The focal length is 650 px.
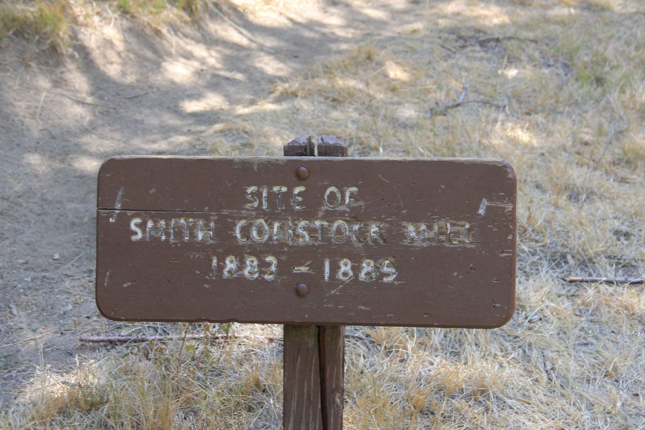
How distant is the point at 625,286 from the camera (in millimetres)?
3471

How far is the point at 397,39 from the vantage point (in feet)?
21.8

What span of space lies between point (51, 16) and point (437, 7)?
430 centimetres

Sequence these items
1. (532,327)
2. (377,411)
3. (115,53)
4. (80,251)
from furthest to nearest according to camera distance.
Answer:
1. (115,53)
2. (80,251)
3. (532,327)
4. (377,411)

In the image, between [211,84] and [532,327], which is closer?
[532,327]

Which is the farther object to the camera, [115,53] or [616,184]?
[115,53]

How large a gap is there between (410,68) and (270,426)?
4.10 meters

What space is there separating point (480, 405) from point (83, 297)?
2085mm

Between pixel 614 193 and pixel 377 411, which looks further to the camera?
pixel 614 193

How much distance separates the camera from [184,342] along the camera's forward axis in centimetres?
259

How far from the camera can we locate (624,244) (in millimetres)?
3791

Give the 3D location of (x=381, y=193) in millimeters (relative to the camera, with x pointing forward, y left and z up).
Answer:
(1652, -150, 55)

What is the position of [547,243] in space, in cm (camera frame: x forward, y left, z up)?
(379, -133, -17)

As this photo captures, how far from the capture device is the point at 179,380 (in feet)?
8.66

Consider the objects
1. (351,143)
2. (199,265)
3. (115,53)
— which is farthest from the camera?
(115,53)

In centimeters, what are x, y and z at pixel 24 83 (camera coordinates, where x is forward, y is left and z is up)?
(525, 235, 104)

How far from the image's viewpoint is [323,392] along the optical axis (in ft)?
6.34

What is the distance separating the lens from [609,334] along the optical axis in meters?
3.17

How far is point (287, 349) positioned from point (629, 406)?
1688 millimetres

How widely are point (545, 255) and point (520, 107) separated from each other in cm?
200

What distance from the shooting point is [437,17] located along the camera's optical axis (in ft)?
23.8

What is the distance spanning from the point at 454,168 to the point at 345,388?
136 centimetres

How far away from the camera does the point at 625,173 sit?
14.8 ft
